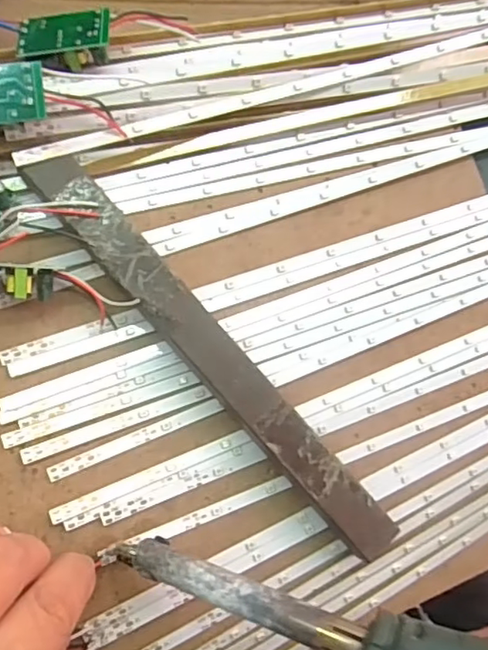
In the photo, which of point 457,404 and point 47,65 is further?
point 457,404

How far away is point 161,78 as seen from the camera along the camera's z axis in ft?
0.819

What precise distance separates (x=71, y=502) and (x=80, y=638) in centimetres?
5.4

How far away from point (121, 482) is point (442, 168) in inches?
8.29

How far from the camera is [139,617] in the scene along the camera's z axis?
229mm

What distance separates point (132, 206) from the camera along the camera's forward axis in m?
0.255

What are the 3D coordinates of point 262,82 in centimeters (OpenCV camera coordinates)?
(0.8, -10.8, 26.5)

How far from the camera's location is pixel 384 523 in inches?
9.56

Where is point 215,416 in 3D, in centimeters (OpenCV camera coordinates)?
(-1.2, 4.0, 25.0)

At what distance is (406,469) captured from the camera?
0.264 metres

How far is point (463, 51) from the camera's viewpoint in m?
0.289

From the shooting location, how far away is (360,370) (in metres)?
0.268

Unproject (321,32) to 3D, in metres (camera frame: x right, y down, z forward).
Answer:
(0.035, -0.135, 0.278)

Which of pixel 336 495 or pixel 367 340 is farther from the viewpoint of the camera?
pixel 367 340

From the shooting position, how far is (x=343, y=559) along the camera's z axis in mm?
250

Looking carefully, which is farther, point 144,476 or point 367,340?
point 367,340

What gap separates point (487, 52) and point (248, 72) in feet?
0.397

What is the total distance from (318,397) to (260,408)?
35 millimetres

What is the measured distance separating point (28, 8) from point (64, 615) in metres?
0.251

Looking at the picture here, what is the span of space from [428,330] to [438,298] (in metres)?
0.016

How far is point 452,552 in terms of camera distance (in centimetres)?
25.8
